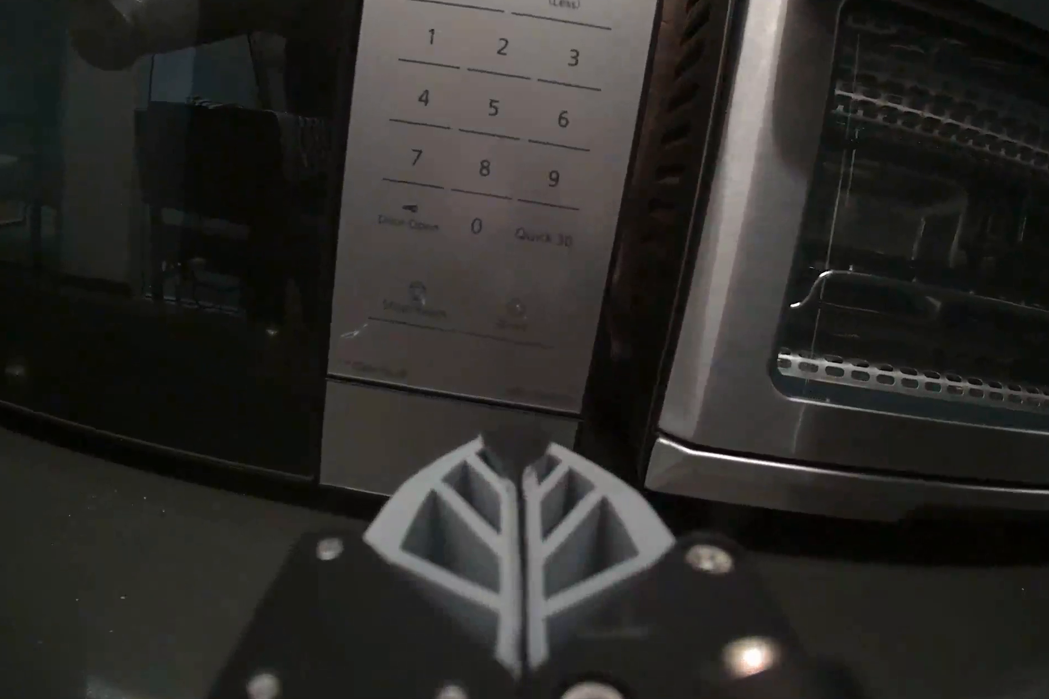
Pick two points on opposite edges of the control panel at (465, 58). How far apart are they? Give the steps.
Physical size ≈ 8.3 cm
Edges: (359, 41), (641, 87)
Apparent size = √((641 − 359)² + (87 − 41)²) = 286 px
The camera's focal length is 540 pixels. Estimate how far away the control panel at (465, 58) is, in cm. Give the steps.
Distance from the camera = focal length × physical size ÷ apparent size = 540 × 8.3 ÷ 286 = 15.7 cm
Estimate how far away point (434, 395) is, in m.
0.178
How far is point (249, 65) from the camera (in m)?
0.156
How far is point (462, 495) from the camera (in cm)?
9.7
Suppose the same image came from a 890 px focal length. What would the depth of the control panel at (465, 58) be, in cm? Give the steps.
Distance from the camera = focal length × physical size ÷ apparent size = 890 × 8.3 ÷ 286 = 25.8 cm
